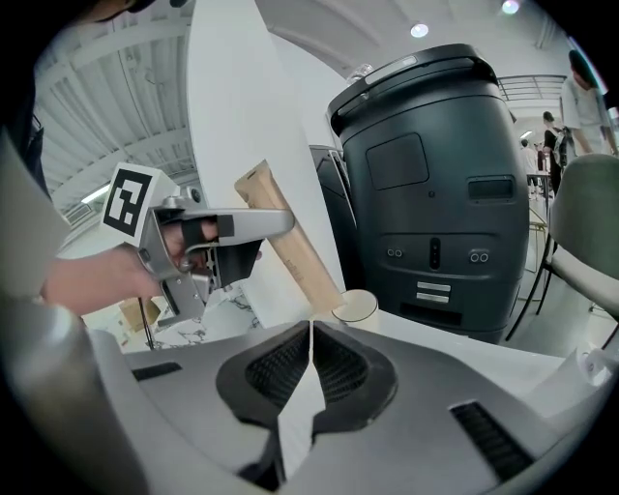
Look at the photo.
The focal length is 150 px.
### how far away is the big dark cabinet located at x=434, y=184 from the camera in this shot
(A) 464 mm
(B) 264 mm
(B)

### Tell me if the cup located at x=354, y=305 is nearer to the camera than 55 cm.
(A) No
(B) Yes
(B)

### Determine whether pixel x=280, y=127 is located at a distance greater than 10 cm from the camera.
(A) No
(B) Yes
(B)

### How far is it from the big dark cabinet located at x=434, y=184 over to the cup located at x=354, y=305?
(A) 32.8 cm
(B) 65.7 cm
(A)

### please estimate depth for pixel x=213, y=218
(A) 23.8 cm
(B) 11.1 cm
(B)

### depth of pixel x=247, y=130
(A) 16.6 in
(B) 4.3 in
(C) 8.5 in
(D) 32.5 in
(C)

